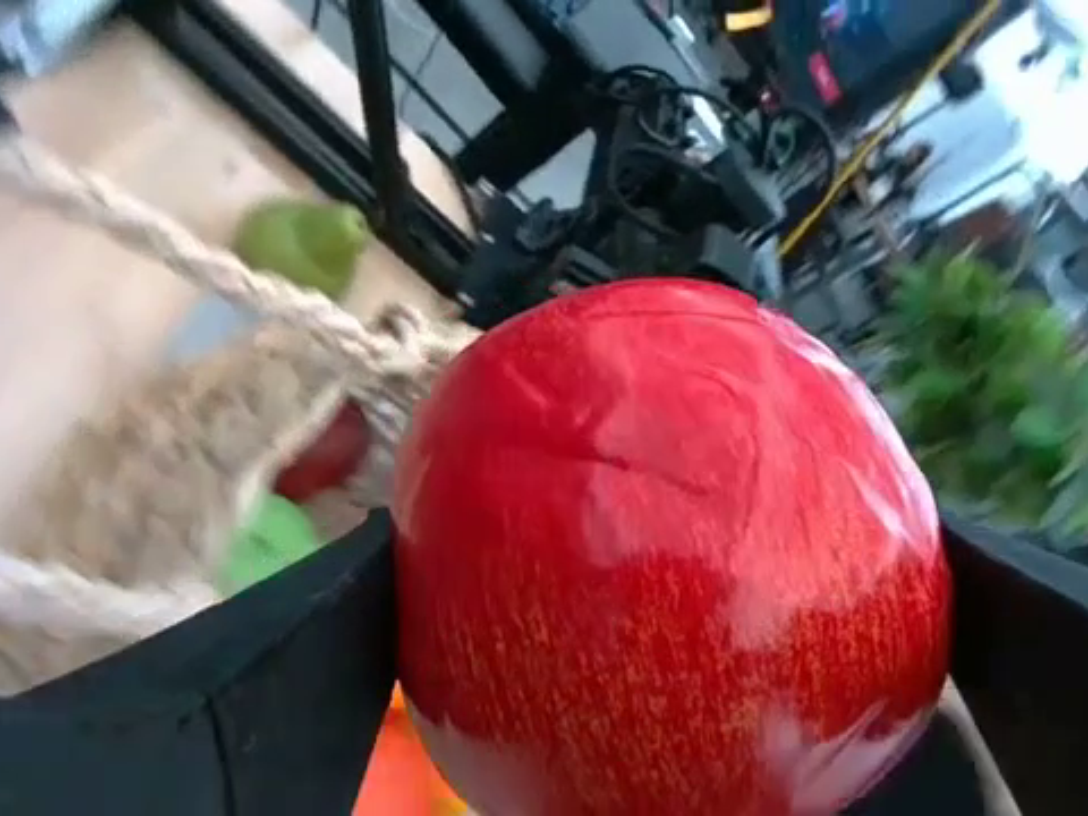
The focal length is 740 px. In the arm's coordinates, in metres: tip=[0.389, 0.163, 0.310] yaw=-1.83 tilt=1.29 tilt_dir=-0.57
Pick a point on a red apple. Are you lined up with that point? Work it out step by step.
Red apple: pixel (674, 574)
Where the gripper would land if lowered straight down: (677, 537)
Gap right in the image ≈ -0.017 m
Gap up in the image ≈ -0.021 m
Image right, in the arm's axes = (cos(yaw), sin(yaw)) = (cos(-1.83), sin(-1.83)) = (-0.256, -0.967)
Image up, in the arm's axes = (-sin(yaw), cos(yaw)) = (0.967, -0.256)
Move = gap right * image right + gap up * image up = -0.017 * (-0.256, -0.967) + (-0.021) * (0.967, -0.256) = (-0.016, 0.022) m
New position = tip + move = (0.389, 0.163) + (-0.016, 0.022) = (0.373, 0.185) m
Length of the move = sqrt((-0.016)^2 + 0.022^2) = 0.027 m
Lined up (within 0.02 m)? 0.027 >= 0.02, so no
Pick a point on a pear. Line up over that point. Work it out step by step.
Pear: pixel (302, 239)
Where the gripper would land if lowered straight down: (677, 537)
Gap right in the image ≈ -0.025 m
Gap up in the image ≈ 0.346 m
Image right, in the arm's axes = (cos(yaw), sin(yaw)) = (cos(-1.83), sin(-1.83)) = (-0.256, -0.967)
Image up, in the arm's axes = (-sin(yaw), cos(yaw)) = (0.967, -0.256)
Move = gap right * image right + gap up * image up = -0.025 * (-0.256, -0.967) + 0.346 * (0.967, -0.256) = (0.341, -0.064) m
New position = tip + move = (0.389, 0.163) + (0.341, -0.064) = (0.730, 0.099) m
Length of the move = sqrt(0.341^2 + (-0.064)^2) = 0.347 m
Lined up before moving (within 0.02 m)? 0.347 >= 0.02, so no
